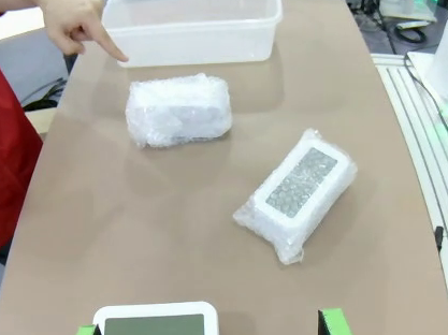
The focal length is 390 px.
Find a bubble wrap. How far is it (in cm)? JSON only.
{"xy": [179, 110], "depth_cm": 53.2}
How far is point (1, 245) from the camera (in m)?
0.700
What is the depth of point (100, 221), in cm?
53.0
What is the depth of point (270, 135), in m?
0.585
